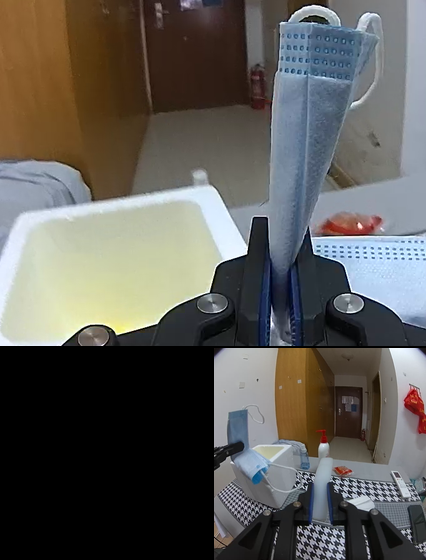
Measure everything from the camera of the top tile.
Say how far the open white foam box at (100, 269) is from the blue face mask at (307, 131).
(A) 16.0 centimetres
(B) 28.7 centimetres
(B)
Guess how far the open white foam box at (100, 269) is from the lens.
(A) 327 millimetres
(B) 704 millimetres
(A)
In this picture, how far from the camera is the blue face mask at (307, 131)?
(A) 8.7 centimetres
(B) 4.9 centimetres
(A)
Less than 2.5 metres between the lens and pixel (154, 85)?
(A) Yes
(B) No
(B)
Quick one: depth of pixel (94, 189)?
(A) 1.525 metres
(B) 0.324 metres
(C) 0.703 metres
(A)
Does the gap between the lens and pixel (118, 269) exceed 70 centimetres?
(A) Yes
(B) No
(B)
